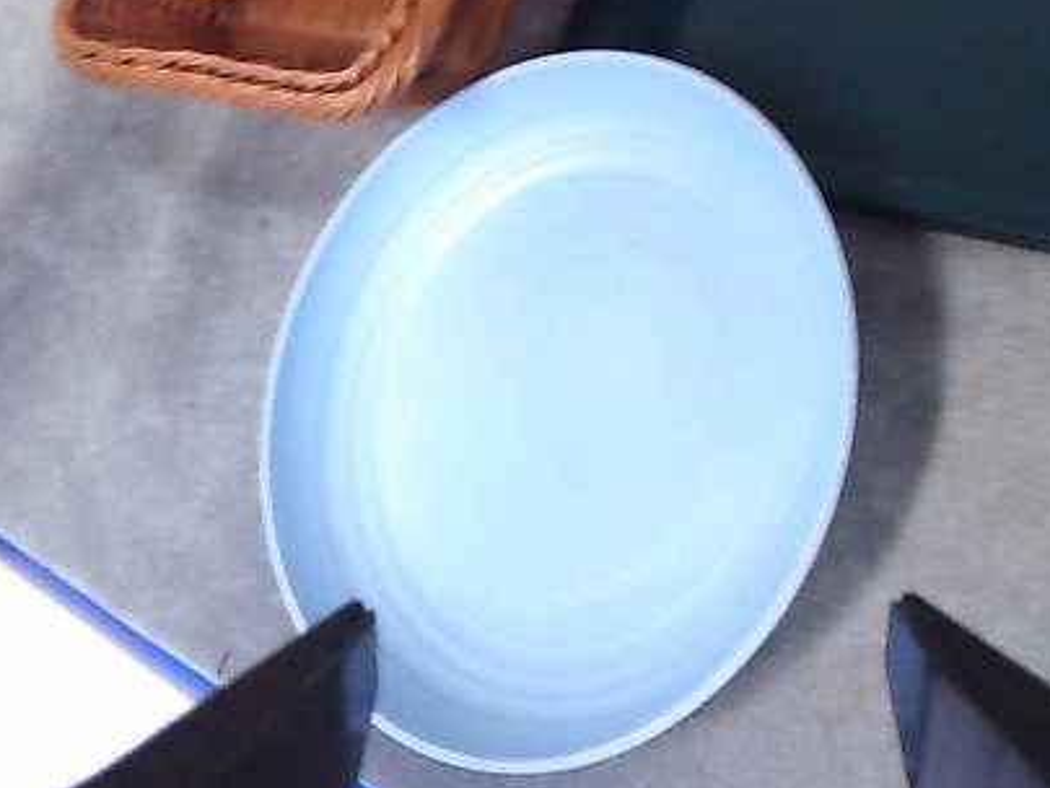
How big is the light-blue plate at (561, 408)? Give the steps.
Physical span: about 19.9 cm
Edge pixels: (558, 55), (558, 768)
Span in the image = 768 - 55 = 713 px
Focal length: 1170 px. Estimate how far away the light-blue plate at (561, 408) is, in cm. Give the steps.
Depth = focal length * physical span / span in the image = 1170 * 19.9 / 713 = 32.7 cm
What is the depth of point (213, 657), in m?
0.397
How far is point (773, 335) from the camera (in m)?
0.315
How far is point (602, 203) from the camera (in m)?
0.356
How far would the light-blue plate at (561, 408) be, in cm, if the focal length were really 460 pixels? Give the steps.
Depth = focal length * physical span / span in the image = 460 * 19.9 / 713 = 12.8 cm
